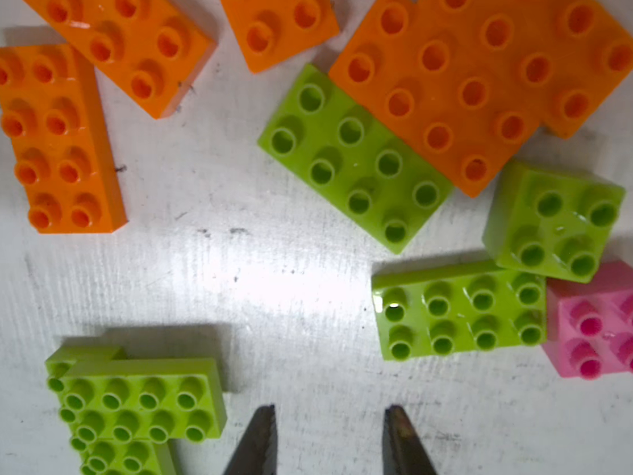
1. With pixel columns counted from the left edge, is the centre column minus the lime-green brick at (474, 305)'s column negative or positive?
negative
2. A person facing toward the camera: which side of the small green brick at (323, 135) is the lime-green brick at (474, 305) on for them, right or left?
left
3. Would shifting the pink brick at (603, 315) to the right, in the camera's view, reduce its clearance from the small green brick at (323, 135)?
no
